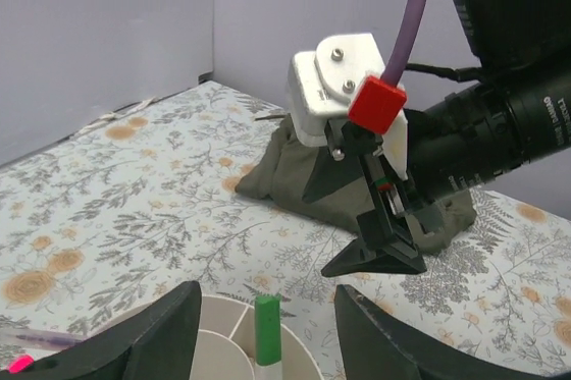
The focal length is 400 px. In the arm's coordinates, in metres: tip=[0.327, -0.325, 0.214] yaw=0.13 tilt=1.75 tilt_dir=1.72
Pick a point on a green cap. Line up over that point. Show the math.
Green cap: pixel (268, 305)
Spot straight below the gripper: (256, 351)
Error right in the image ≈ 0.004 m
Error up in the image ≈ 0.016 m
Image right, in the arm's axes = (cos(yaw), sin(yaw)) = (cos(0.13), sin(0.13)) = (0.992, 0.130)
Image up, in the arm's axes = (-sin(yaw), cos(yaw)) = (-0.130, 0.992)
Move = error right · image right + error up · image up = 0.004 · (0.992, 0.130) + 0.016 · (-0.130, 0.992) = (0.002, 0.016) m
Target = tip + move = (0.327, -0.325) + (0.002, 0.016) = (0.329, -0.309) m
Length of the move = √(0.002² + 0.016²) = 0.016 m
Already lined up (within 0.02 m)? 0.016 < 0.02, so yes
